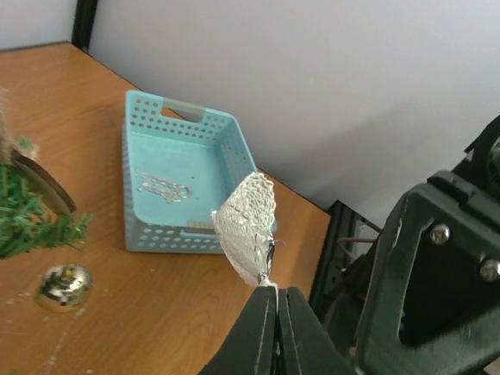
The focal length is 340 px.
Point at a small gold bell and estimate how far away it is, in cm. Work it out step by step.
Location: (65, 284)
Edges: (55, 311), (73, 264)
Apparent span = √((73 - 55)² + (311 - 264)²) = 50 px
Real span ≈ 3.7 cm
Depth = focal length × real span / apparent span = 340 × 3.7 / 50 = 25.2 cm
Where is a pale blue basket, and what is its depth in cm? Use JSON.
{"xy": [203, 156], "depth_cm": 68.2}
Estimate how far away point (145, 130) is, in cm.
63.6
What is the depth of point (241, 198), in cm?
12.8
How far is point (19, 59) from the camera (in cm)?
62.8
